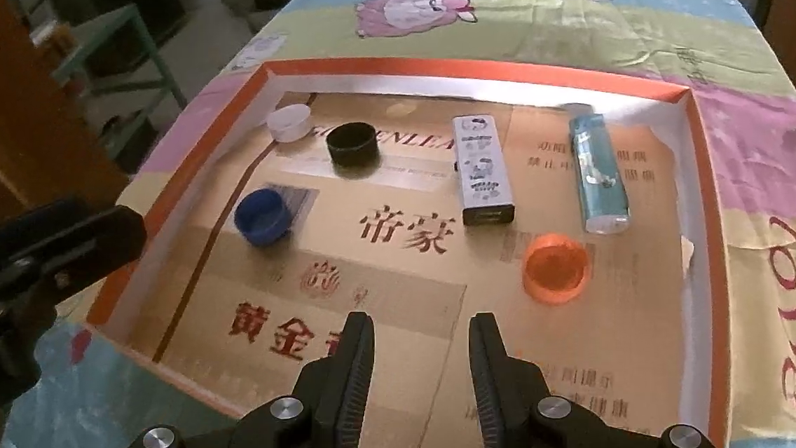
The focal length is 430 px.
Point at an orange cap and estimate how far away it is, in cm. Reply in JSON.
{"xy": [555, 263], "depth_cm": 18.0}
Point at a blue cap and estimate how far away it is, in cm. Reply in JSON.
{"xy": [263, 218], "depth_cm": 22.0}
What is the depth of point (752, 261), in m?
0.18
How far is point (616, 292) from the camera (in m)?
0.18
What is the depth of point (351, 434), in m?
0.08
